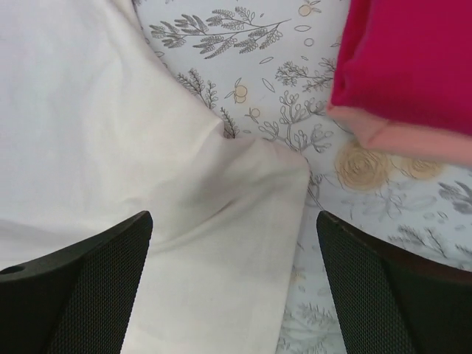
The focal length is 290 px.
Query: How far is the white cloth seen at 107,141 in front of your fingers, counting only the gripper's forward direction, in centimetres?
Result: 11.0 cm.
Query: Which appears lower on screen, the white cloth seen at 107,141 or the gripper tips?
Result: The gripper tips.
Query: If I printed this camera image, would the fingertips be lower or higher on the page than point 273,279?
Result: Higher.
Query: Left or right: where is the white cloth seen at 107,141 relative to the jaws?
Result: Left.
